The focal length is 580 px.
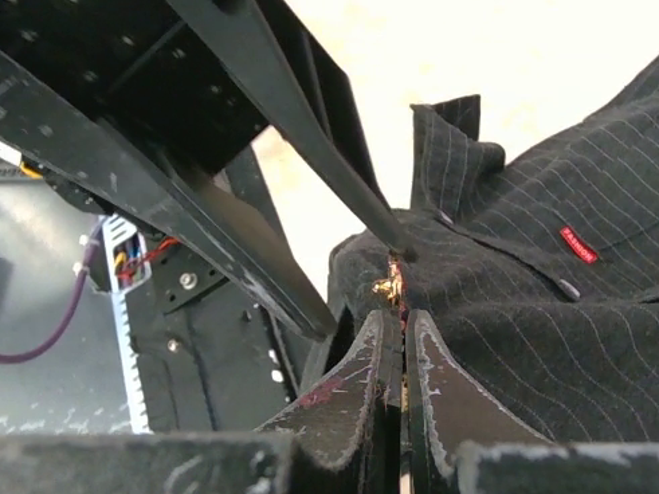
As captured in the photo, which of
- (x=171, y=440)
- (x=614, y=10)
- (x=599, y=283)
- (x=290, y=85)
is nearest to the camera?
(x=171, y=440)

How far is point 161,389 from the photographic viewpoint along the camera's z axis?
1.547 feet

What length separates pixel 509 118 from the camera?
17.01 inches

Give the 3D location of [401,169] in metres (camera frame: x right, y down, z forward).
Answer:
(0.059, -0.062, 0.461)

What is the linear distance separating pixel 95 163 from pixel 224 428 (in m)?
0.321

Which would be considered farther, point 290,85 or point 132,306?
point 132,306

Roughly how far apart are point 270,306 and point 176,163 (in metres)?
0.047

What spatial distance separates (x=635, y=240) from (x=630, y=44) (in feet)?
0.633

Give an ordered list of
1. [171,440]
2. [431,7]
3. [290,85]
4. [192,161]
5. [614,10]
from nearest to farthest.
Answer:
[171,440], [290,85], [192,161], [614,10], [431,7]

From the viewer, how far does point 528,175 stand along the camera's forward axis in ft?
1.146

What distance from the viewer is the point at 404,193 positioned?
0.450 metres

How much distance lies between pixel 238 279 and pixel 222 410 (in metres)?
0.306

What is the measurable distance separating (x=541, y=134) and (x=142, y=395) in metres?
0.367

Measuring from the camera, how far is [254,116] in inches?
7.44

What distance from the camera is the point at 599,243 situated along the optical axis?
1.015ft

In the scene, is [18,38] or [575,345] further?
[575,345]

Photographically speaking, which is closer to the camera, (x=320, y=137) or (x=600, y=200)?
(x=320, y=137)

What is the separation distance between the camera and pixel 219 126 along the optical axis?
0.611 feet

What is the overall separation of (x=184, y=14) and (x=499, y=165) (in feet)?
0.917

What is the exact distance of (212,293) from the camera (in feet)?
1.626

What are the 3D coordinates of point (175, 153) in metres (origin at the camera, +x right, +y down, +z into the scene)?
(-0.043, -0.027, 0.173)

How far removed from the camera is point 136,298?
53.0 centimetres

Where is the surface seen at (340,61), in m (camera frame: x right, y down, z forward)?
(0.011, -0.174, 0.547)
